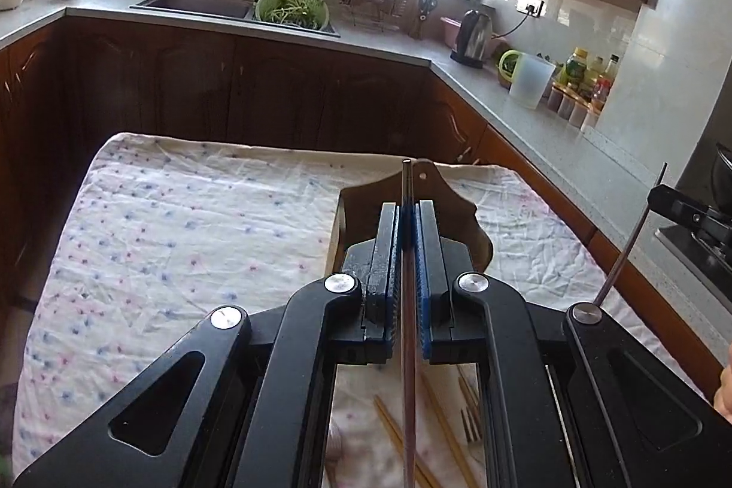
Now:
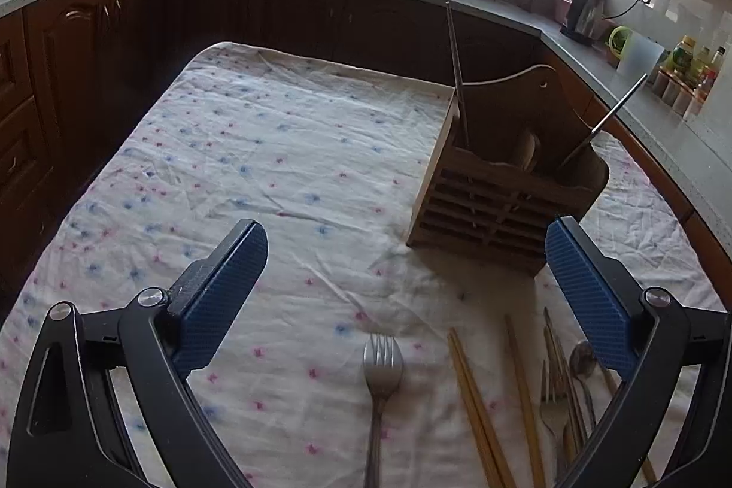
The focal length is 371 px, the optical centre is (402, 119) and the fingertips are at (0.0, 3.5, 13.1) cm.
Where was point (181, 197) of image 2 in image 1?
[118, 315]
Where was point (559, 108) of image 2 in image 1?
[439, 192]
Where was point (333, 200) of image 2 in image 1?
[249, 296]
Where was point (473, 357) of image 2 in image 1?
[399, 415]
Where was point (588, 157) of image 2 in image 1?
[471, 228]
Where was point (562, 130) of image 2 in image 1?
[444, 209]
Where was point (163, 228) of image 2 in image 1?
[111, 349]
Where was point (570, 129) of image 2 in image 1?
[450, 207]
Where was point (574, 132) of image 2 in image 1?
[455, 209]
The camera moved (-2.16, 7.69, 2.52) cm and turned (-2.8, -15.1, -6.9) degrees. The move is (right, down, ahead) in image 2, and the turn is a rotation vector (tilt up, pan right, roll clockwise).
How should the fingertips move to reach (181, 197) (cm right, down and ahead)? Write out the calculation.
Match in image 1: (118, 315)
Lens distortion: too large to triangulate
Depth ≈ 29.7 cm
Right of the camera ≈ -20.7 cm
Down from the camera ≈ 7.3 cm
Offset = (right, down, depth) − fingertips = (-20.7, 7.3, 29.7) − (0.0, 3.5, 13.1) = (-20.7, 3.8, 16.6) cm
Is that point where the fingertips would close? no
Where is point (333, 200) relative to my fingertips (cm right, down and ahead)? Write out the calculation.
Match in image 1: (249, 296)
Lens distortion: too large to triangulate
Depth ≈ 35.9 cm
Right of the camera ≈ -6.9 cm
Down from the camera ≈ 8.1 cm
Offset = (right, down, depth) − fingertips = (-6.9, 8.1, 35.9) − (0.0, 3.5, 13.1) = (-6.9, 4.6, 22.8) cm
Is that point where the fingertips would close? no
